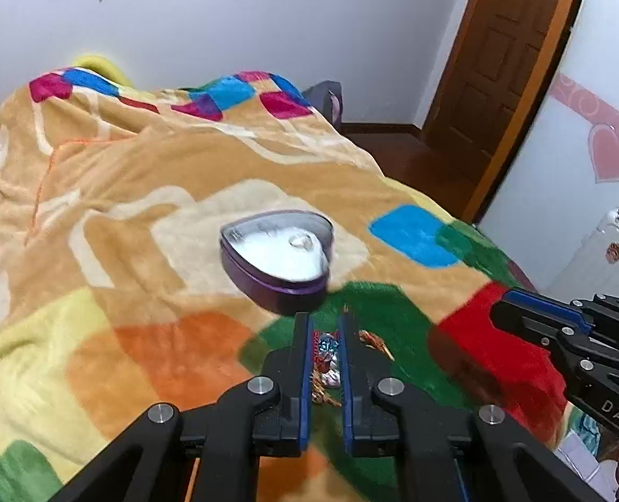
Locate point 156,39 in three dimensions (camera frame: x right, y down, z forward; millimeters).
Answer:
(-666, -883, 1052)

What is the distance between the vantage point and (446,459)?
5.2 cm

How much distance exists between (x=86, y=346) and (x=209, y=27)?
144.0 cm

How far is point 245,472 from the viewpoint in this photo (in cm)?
5.4

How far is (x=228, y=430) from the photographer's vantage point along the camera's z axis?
0.216 feet

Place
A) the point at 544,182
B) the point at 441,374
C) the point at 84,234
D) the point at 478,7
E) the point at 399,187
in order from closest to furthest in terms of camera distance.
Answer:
the point at 441,374
the point at 84,234
the point at 399,187
the point at 544,182
the point at 478,7

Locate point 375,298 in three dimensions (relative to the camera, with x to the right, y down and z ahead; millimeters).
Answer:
(55, 40, 265)

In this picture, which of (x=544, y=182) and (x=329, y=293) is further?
(x=544, y=182)

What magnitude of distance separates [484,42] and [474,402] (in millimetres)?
2070

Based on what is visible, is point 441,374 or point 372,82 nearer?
point 441,374

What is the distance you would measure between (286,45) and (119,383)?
1.616 m

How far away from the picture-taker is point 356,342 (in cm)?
10.0

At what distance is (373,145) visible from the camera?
75.48 inches

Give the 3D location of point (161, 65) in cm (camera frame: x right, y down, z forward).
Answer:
(-66.4, -80.3, 114.8)

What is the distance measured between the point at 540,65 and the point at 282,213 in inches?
44.08

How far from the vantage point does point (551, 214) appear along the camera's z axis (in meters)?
0.950

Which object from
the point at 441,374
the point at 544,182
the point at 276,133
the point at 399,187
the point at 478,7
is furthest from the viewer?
the point at 478,7

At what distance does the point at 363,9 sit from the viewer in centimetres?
135.6

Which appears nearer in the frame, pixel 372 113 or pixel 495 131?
pixel 495 131

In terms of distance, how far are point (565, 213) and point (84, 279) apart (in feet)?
4.249

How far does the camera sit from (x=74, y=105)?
43.4 centimetres

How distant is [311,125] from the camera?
71.6 cm

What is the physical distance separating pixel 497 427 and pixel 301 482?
132 mm
